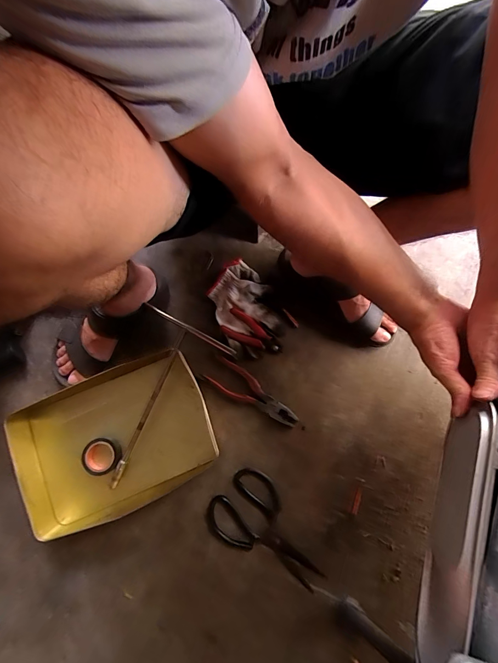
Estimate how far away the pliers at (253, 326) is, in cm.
57.5
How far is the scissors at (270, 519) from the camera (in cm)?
51.3
